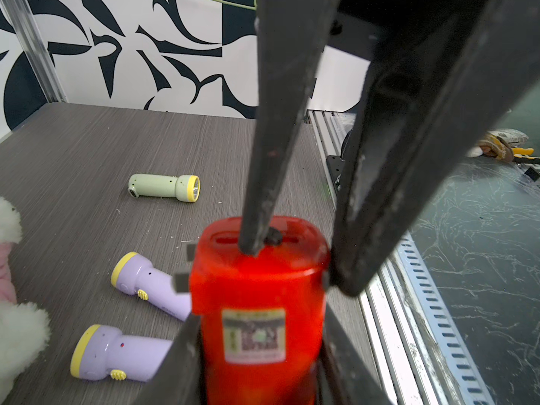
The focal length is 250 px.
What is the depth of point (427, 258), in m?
0.433
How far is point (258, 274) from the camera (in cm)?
5.8
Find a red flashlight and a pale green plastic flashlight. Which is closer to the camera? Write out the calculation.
Red flashlight: at (258, 299), depth ~ 5.9 cm
Pale green plastic flashlight: at (180, 187), depth ~ 45.4 cm
Comparison: 5.9 < 45.4
Closer to the camera: red flashlight
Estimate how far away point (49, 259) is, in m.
0.372
